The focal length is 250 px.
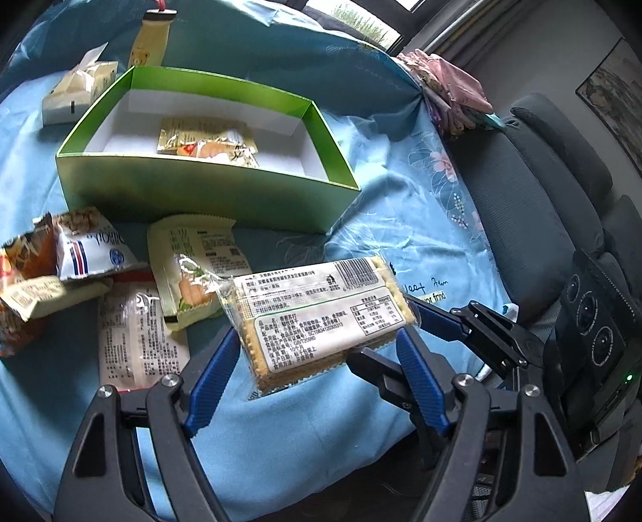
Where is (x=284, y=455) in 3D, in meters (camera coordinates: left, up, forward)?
(0.026, -0.136, 0.136)

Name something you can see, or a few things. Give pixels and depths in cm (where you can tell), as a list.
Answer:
- white carton (76, 95)
- open green box (190, 189): 17.0 cm
- dark sofa (546, 209)

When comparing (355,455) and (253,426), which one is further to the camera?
(355,455)

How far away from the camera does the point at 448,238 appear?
1.664ft

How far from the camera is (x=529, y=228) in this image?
22.99 inches

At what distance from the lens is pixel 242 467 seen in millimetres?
118

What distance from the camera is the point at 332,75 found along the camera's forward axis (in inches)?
19.43

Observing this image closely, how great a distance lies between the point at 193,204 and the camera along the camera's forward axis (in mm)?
185

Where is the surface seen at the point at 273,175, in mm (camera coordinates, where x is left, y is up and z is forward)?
(37, 67, 185)

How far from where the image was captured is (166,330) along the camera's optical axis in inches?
5.45

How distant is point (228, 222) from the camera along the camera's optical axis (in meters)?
0.21

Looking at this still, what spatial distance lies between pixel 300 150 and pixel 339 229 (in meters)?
0.14

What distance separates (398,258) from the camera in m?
0.33

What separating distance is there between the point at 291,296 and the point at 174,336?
8.9 centimetres

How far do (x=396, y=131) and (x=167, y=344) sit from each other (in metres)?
0.72

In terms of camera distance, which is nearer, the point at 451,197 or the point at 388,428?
the point at 388,428

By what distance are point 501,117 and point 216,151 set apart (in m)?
1.25

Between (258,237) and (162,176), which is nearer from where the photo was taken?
(162,176)
